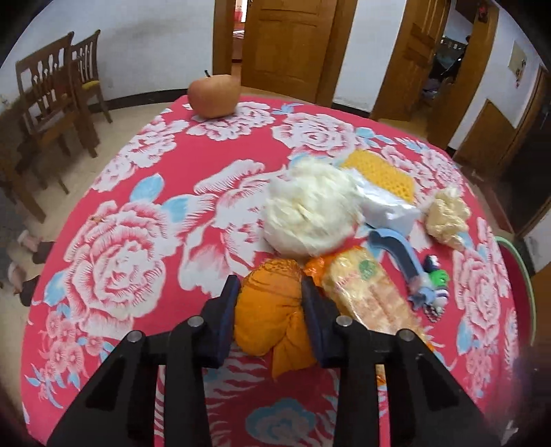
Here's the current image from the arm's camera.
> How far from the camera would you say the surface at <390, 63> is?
41.9 inches
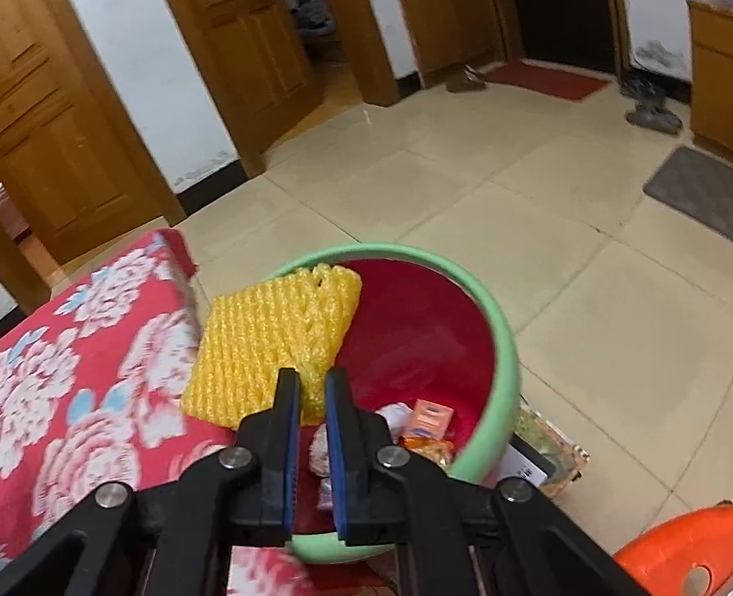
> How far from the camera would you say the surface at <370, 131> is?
74.4 inches
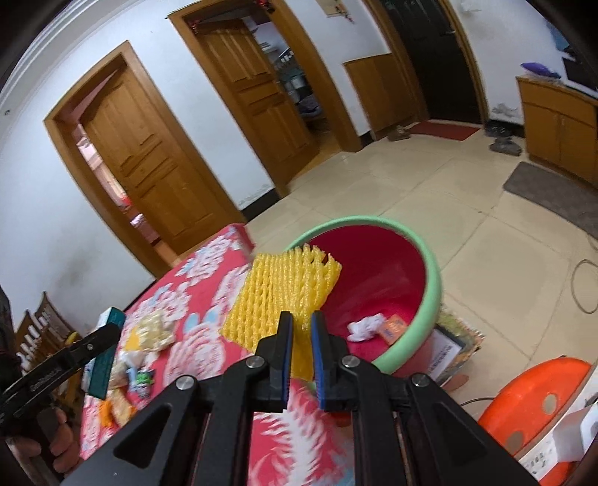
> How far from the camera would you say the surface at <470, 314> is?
23.2 inches
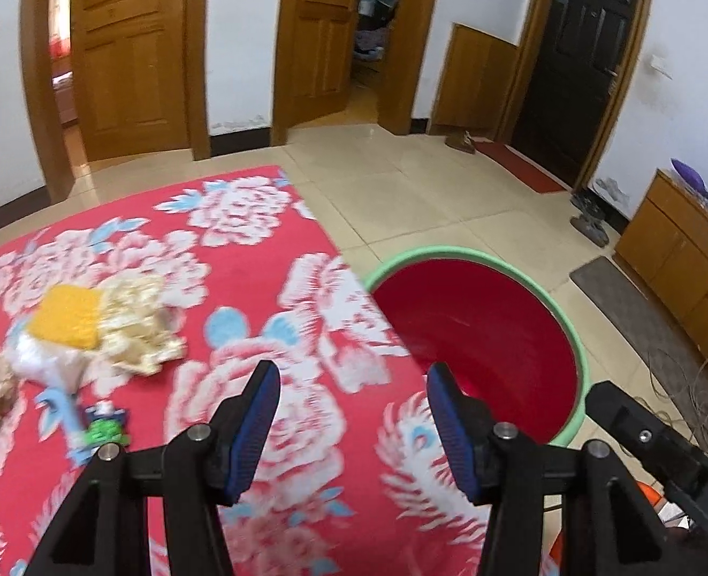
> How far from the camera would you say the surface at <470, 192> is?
64.1 inches
